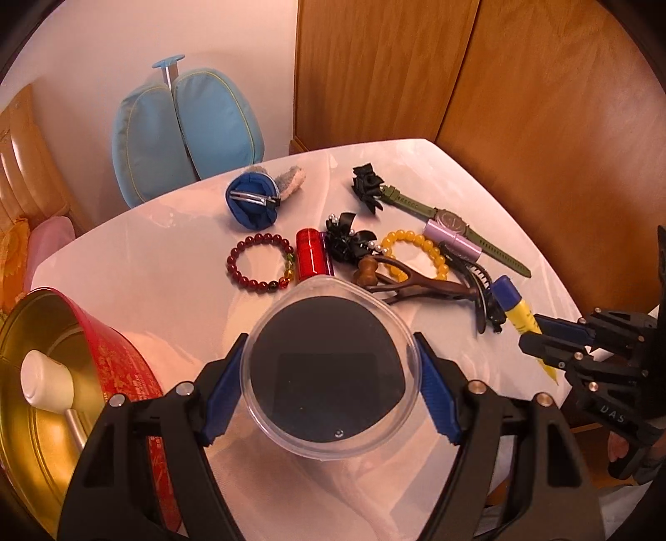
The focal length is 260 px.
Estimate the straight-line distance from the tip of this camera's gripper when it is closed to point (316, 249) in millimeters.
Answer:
122

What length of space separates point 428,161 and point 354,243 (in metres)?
0.265

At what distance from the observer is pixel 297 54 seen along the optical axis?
72.9 centimetres

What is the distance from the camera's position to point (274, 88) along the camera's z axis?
2.746 feet

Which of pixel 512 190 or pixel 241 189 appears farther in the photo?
pixel 512 190

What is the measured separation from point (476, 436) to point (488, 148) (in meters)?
0.481

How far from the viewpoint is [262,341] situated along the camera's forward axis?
9.7 centimetres

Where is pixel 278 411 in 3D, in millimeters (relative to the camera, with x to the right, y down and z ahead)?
(-21, 55, 89)

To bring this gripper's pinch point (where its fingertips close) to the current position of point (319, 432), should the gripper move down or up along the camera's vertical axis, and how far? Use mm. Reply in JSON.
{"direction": "down", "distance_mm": 29}

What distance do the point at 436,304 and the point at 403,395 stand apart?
0.549 ft

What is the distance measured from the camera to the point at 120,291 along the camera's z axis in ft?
0.701

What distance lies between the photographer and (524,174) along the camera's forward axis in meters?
0.316

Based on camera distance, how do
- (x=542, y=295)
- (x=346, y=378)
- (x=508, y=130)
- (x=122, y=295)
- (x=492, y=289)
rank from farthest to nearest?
1. (x=508, y=130)
2. (x=542, y=295)
3. (x=122, y=295)
4. (x=492, y=289)
5. (x=346, y=378)

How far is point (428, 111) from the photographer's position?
1.361 ft

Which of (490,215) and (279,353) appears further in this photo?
(490,215)

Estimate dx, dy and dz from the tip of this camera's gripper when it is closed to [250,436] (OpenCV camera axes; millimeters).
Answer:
(-63, 94, 33)

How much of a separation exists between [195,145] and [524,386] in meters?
0.839

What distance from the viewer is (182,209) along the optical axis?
28.2cm

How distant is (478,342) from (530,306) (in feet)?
0.370

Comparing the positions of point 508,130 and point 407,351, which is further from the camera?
point 508,130

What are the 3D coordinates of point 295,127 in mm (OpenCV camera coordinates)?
(-160, -667, 1031)

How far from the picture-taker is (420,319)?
0.761ft

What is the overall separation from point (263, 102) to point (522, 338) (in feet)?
3.715

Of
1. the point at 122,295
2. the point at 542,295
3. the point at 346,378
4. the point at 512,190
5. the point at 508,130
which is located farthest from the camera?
the point at 512,190

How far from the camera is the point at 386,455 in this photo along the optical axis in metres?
0.163

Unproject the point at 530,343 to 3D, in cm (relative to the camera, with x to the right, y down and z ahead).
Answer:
(13.8, 4.9, 13.2)

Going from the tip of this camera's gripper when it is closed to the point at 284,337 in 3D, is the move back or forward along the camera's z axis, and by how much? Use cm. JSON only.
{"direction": "back", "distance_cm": 3.1}
